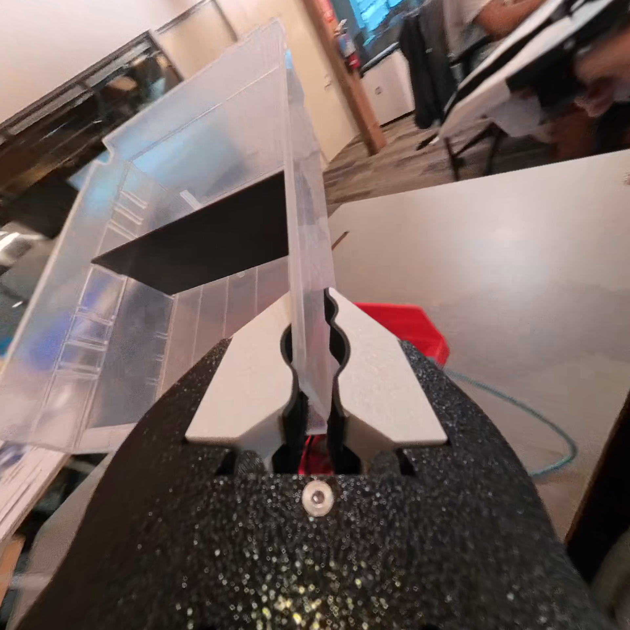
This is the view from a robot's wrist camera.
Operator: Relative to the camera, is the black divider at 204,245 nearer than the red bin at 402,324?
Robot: yes
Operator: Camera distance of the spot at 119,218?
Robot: roughly 25.5 cm
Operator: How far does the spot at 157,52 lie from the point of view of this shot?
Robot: roughly 307.4 cm
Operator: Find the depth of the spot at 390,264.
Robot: roughly 53.9 cm
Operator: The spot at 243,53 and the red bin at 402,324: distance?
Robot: roughly 29.8 cm
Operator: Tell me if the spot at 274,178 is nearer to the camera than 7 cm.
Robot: no
